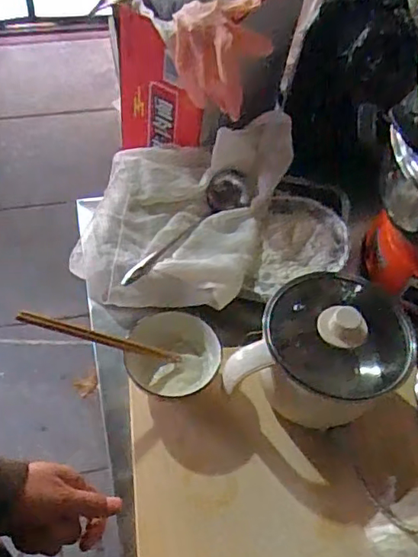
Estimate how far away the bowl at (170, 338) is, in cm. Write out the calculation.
Endpoints: (123, 354), (222, 354)
Physical span ≈ 12.8 cm
Span in the image = 222 − 123 = 99 px
Focal length ≈ 540 px
Depth = focal length × physical span / span in the image = 540 × 12.8 / 99 = 69.8 cm
